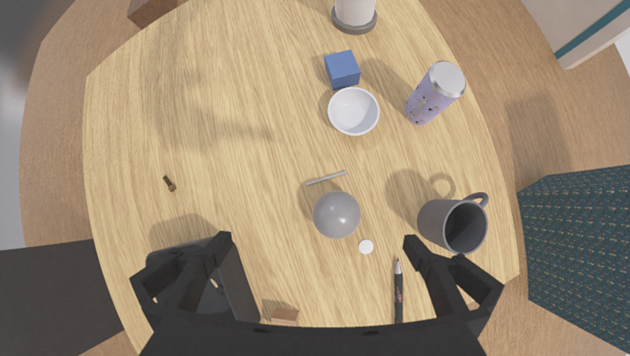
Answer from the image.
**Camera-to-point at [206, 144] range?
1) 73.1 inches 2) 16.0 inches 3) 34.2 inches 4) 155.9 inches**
2

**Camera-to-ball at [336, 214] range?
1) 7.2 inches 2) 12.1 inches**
2

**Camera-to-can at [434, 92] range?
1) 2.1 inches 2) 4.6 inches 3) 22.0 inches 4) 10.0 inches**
4

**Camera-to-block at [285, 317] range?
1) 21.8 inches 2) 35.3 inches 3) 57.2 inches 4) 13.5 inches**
4

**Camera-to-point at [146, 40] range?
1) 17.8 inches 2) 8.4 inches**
1

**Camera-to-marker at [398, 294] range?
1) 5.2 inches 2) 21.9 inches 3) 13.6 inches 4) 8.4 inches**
3

